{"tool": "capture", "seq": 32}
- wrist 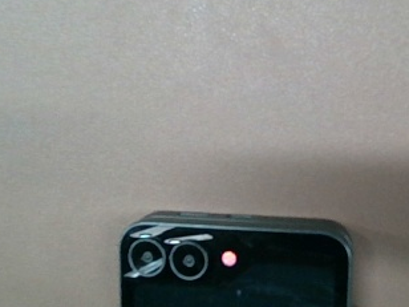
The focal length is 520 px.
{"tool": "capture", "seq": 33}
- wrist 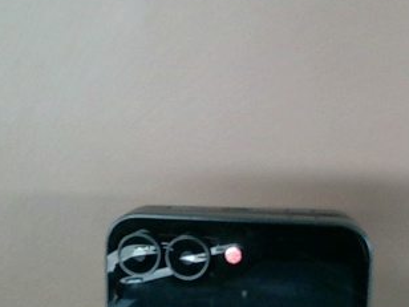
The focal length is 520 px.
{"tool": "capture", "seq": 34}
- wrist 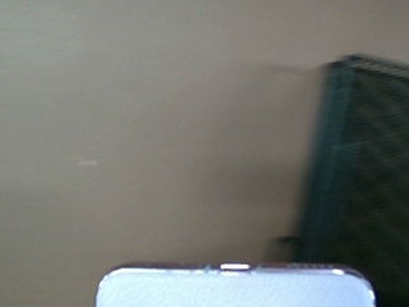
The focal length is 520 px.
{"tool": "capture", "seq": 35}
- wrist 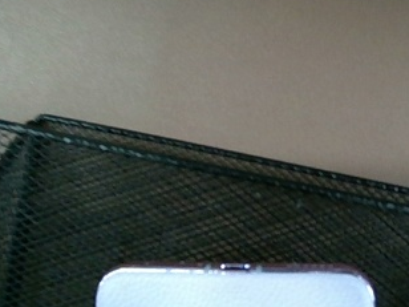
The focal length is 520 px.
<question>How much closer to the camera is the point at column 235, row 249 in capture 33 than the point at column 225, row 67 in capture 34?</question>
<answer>23.9 cm</answer>
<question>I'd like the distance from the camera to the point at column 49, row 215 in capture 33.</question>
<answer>Approximately 25.6 cm</answer>
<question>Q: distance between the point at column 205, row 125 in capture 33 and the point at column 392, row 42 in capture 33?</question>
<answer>Approximately 9.6 cm</answer>
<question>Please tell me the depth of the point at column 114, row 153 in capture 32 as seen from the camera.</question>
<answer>Approximately 17.6 cm</answer>
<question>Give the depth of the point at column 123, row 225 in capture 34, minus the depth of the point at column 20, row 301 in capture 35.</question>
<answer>13.8 cm</answer>
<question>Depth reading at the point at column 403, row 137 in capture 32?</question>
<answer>Approximately 14.8 cm</answer>
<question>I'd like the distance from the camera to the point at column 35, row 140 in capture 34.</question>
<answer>Approximately 38.6 cm</answer>
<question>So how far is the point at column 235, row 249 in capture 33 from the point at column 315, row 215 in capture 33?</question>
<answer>Approximately 2.3 cm</answer>
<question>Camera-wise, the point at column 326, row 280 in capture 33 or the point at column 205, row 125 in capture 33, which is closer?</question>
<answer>The point at column 326, row 280 in capture 33</answer>
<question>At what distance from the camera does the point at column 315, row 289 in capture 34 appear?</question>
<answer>Approximately 13.2 cm</answer>
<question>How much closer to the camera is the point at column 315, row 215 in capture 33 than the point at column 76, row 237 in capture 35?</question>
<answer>11.2 cm</answer>
